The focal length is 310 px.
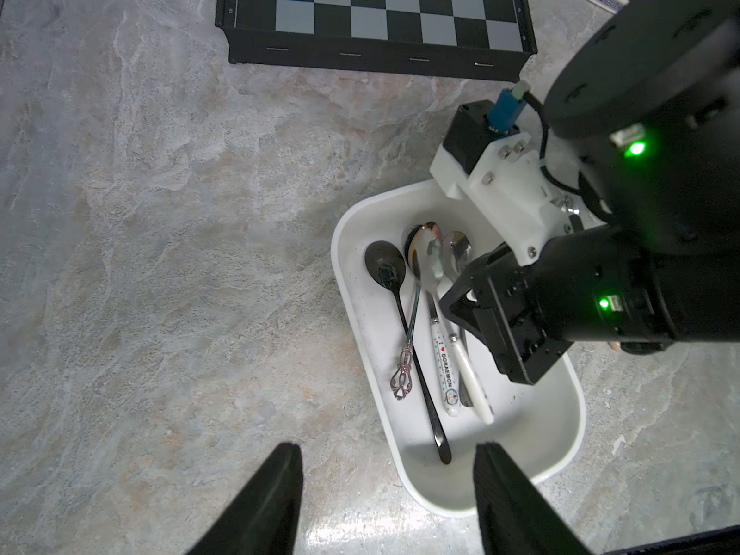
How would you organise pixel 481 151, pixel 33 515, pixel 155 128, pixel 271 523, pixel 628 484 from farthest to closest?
pixel 155 128, pixel 628 484, pixel 33 515, pixel 481 151, pixel 271 523

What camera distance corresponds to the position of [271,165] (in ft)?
1.132

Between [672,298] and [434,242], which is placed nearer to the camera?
[672,298]

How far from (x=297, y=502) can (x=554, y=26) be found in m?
0.599

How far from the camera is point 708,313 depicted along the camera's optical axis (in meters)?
0.115

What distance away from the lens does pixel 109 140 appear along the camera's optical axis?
339 mm

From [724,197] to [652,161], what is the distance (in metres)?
0.022

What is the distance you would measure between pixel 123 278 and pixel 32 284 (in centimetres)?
7.5

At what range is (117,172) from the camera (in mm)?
331

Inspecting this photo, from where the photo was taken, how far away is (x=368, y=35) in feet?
1.138

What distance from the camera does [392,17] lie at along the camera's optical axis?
35.6cm

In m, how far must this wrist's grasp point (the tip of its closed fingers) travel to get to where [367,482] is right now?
0.219

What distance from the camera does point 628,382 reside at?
12.31 inches

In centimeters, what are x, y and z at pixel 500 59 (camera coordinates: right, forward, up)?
(15.9, 36.9, 24.6)

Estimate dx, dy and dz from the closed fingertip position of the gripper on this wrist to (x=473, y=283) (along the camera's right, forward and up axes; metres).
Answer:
(0.058, 0.094, 0.048)

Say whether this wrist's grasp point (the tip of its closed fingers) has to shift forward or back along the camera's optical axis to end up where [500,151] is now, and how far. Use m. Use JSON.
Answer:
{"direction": "forward", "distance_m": 0.100}

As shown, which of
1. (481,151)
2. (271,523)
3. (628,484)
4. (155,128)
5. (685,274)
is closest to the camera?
(271,523)

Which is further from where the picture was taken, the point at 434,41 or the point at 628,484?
the point at 434,41

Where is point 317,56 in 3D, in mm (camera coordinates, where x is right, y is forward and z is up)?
(-59, 364, 237)

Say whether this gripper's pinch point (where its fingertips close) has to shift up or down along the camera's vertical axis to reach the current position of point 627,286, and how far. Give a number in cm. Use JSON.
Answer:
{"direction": "up", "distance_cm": 4.8}

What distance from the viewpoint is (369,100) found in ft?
1.231

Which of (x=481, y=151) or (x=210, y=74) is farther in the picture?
(x=210, y=74)

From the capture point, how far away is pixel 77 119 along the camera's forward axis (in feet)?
1.127

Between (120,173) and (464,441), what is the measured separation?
420 mm

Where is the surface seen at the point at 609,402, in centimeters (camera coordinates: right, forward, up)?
(25.0, 30.7, -12.2)

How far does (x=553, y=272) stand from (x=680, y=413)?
30.2cm

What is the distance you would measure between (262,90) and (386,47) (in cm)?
14.8
